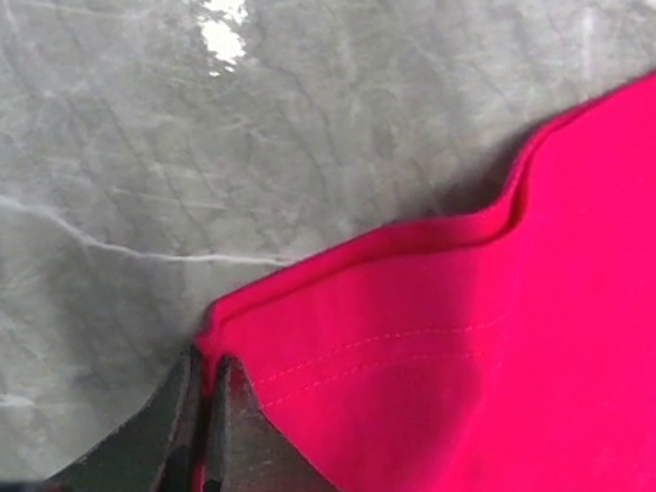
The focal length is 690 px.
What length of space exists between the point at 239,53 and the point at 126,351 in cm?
6.6

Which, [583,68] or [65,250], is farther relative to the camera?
[583,68]

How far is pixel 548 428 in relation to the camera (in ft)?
0.603

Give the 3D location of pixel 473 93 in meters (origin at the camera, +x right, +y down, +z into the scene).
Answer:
(0.030, -0.032, 0.151)

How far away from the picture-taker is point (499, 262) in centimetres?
15.9

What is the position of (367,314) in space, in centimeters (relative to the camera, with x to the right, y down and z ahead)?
(0.9, 1.6, 15.7)

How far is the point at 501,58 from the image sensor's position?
0.150 metres

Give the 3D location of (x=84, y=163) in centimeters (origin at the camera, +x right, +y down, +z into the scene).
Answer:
(-4.7, -1.6, 12.9)

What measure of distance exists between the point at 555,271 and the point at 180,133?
9.4cm

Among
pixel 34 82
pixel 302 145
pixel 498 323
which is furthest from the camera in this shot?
pixel 498 323

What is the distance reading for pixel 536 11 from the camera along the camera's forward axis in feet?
0.491

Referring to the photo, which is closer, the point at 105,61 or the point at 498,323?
the point at 105,61

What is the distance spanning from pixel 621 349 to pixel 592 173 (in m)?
0.050

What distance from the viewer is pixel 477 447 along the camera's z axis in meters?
0.178

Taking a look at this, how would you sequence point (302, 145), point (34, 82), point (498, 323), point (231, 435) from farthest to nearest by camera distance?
1. point (498, 323)
2. point (302, 145)
3. point (34, 82)
4. point (231, 435)

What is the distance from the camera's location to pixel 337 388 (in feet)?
0.525

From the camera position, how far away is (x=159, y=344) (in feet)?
0.474

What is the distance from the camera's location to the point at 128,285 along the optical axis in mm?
138

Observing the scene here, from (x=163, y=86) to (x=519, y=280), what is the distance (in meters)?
0.092

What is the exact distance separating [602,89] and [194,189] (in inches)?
3.65

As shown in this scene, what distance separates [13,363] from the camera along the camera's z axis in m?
0.135

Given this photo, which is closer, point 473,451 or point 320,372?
point 320,372

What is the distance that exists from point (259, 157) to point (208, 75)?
1.9cm
